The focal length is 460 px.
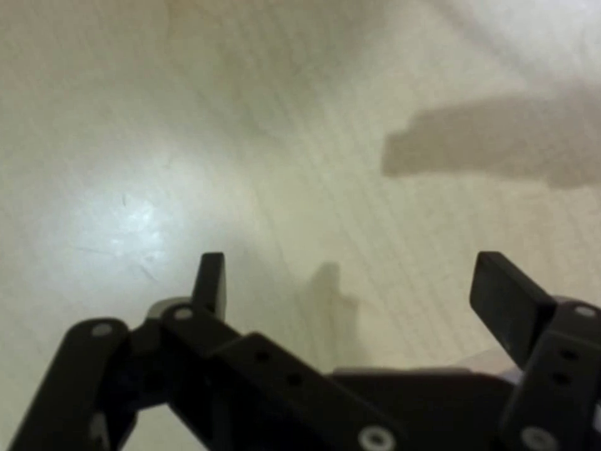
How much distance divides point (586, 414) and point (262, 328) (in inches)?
9.01

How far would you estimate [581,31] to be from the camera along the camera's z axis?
9.43 inches

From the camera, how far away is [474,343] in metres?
0.283

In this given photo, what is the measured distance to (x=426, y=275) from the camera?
10.86 inches

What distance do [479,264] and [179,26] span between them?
20.3 centimetres

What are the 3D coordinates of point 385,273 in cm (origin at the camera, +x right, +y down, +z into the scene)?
(5.0, 2.9, 27.8)

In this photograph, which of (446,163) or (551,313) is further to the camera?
(446,163)

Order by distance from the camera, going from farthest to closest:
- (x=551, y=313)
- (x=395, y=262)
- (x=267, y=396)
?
1. (x=395, y=262)
2. (x=551, y=313)
3. (x=267, y=396)

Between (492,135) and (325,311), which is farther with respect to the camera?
(325,311)

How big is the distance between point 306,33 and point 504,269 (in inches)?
6.60

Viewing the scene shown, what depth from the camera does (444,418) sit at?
0.285 ft

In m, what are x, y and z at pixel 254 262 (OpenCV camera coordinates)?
(-0.029, 0.023, 0.284)

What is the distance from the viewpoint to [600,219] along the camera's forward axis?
0.851 feet

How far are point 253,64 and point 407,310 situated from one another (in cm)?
17.0

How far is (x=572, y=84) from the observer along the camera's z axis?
0.805 feet

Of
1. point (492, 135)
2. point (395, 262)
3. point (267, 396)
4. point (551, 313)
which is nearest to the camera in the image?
point (267, 396)

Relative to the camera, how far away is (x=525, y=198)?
0.261m

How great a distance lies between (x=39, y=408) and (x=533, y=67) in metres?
0.260

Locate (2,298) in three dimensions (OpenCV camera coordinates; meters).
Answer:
(-0.210, 0.051, 0.308)

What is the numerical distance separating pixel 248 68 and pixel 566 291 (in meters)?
0.218

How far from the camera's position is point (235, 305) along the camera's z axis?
0.960ft

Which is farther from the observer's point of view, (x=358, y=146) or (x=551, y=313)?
(x=358, y=146)

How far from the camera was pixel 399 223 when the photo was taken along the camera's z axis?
27.0cm
